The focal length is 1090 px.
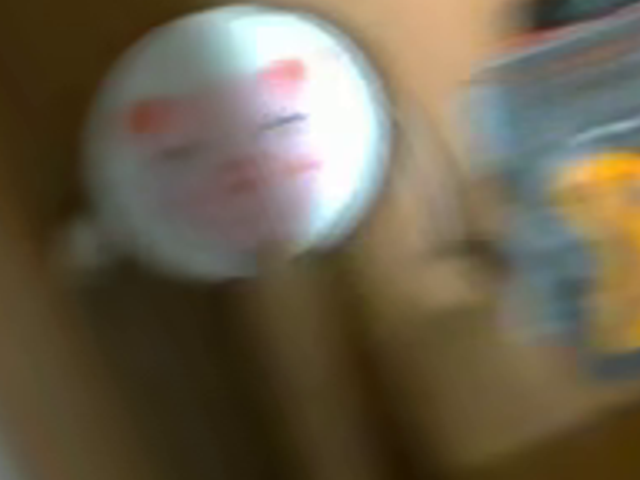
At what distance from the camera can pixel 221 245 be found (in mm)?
215

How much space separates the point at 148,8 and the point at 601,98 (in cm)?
9.0

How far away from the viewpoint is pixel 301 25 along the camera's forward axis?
0.21 meters

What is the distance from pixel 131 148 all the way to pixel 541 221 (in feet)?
0.26

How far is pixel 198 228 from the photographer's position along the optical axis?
21.3 centimetres

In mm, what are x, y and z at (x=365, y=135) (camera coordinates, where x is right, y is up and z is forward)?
(7, 20, 215)

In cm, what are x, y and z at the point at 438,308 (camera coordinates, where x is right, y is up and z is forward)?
(2.2, -1.4, 22.5)

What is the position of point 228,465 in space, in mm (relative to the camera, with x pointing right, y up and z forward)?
(-19, -46, 224)

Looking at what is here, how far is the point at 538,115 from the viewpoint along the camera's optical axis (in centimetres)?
16.4

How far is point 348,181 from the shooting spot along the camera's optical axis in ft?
0.71

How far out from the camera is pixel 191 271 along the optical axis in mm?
216

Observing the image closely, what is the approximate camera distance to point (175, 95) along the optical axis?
0.21 metres

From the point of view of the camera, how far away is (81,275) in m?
0.21

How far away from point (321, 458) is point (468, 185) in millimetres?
60

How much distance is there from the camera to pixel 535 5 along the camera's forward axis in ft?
0.70

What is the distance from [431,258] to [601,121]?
2.68 inches

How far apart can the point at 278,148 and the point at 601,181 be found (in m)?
0.07
